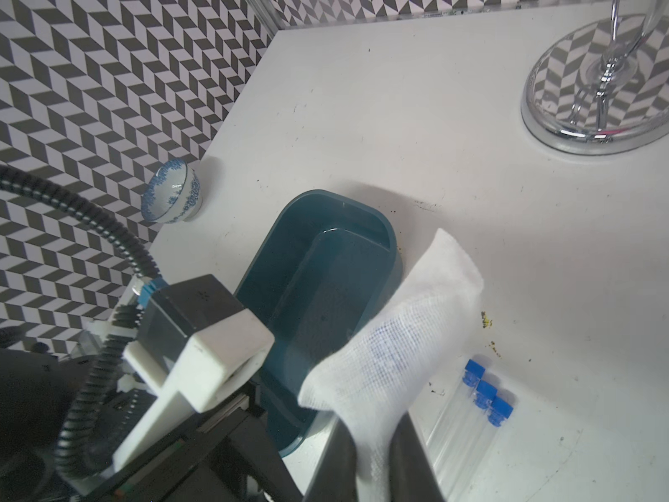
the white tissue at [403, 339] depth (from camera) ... 82 millimeters
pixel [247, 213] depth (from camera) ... 483 millimeters
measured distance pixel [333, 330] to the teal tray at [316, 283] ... 63 millimeters
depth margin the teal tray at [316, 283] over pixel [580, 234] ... 118 millimeters
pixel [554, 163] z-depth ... 279 millimeters
